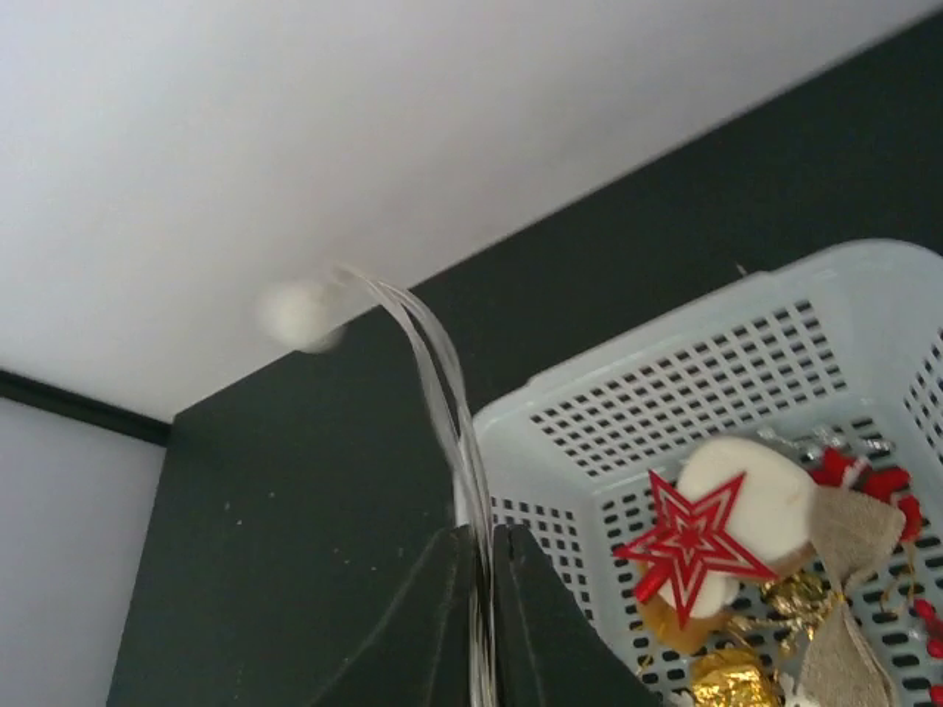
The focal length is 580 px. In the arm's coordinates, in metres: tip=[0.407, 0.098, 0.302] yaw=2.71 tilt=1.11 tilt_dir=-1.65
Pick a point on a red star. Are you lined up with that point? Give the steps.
Red star: at (688, 544)
Going straight down, the gripper lands at: (482, 555)
Error right in the image ≈ -0.040 m (measured in the arm's xy plane; from this camera angle, the point appears right of the landing spot)
Error up in the image ≈ 0.055 m
Image right, in the arm's axes = (cos(yaw), sin(yaw)) = (cos(2.71), sin(2.71)) = (-0.908, 0.418)
Image up, in the arm's axes = (-sin(yaw), cos(yaw)) = (-0.418, -0.908)
Move = error right × image right + error up × image up = -0.040 × (-0.908, 0.418) + 0.055 × (-0.418, -0.908) = (0.013, -0.067) m
Target = tip + move = (0.407, 0.098) + (0.013, -0.067) = (0.420, 0.031) m
Distance to move = √(0.013² + (-0.067)²) = 0.068 m
Lined up (within 0.02 m)? 0.068 ≥ 0.02, so no
